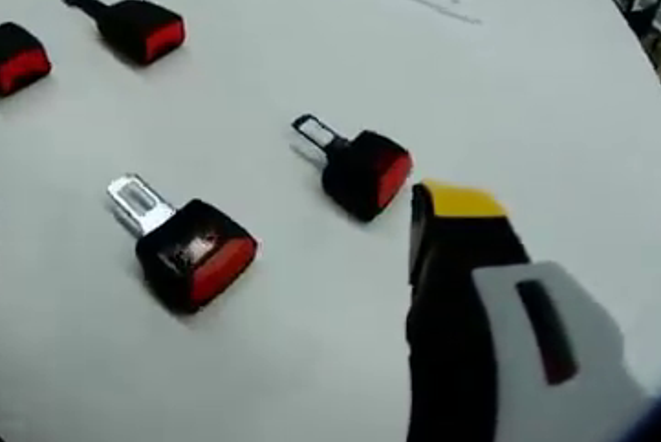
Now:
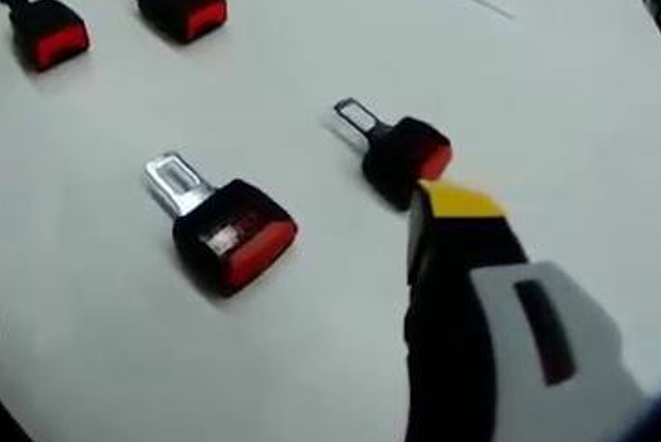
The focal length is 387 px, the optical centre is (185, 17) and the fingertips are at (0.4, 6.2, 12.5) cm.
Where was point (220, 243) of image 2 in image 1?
[181, 260]
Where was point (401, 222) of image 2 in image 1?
[363, 233]
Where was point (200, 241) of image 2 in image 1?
[161, 259]
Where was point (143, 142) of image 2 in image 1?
[105, 163]
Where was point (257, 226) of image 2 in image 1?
[217, 244]
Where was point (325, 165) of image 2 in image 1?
[285, 181]
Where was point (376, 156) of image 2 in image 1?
[335, 170]
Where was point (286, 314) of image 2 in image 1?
[251, 328]
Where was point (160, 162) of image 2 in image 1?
[121, 183]
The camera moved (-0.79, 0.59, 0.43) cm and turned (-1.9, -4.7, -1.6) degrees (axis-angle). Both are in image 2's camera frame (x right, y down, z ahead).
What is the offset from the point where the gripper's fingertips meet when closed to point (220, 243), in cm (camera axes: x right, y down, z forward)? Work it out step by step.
In image 1: (181, 260)
Lens distortion: too large to triangulate
Depth by eye ~ 14.8 cm
Right of the camera ~ 1.5 cm
Down from the camera ~ 9.8 cm
From the fingertips = (right, down, depth) - fingertips = (1.5, 9.8, 14.8) - (0.4, 6.2, 12.5) = (1.1, 3.6, 2.3) cm
Between the fingers? no
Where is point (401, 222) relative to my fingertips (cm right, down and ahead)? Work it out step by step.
In image 1: (363, 233)
Lens distortion: too large to triangulate
Depth by eye ~ 17.3 cm
Right of the camera ~ 12.4 cm
Down from the camera ~ 11.7 cm
From the fingertips = (right, down, depth) - fingertips = (12.4, 11.7, 17.3) - (0.4, 6.2, 12.5) = (12.0, 5.5, 4.8) cm
Between the fingers? no
